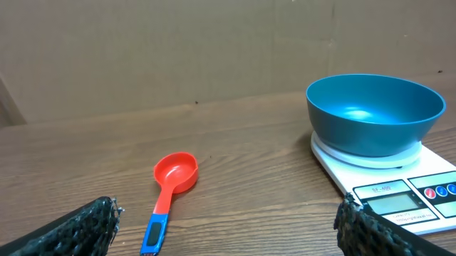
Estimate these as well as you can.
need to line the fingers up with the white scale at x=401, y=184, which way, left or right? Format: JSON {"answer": "right"}
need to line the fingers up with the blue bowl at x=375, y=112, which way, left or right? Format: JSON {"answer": "right"}
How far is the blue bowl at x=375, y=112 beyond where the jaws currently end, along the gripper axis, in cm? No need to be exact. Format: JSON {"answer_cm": 29}
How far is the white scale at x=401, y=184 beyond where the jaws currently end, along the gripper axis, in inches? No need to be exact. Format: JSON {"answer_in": 6}
